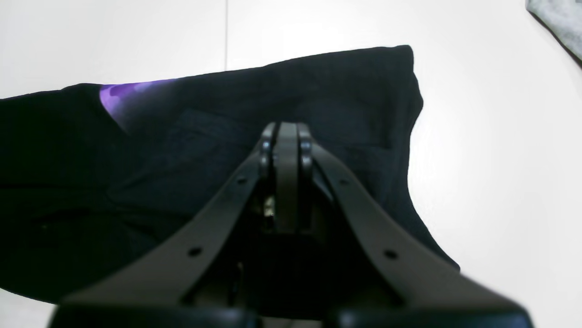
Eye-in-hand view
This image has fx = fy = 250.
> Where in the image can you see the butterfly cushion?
I'd need a view that shows the butterfly cushion, and this one doesn't.
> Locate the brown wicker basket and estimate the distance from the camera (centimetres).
No brown wicker basket in view, so I can't say.
> At which pixel can you see the T-shirt, and how far away, in centimetres?
<318, 90>, 17.9 centimeters
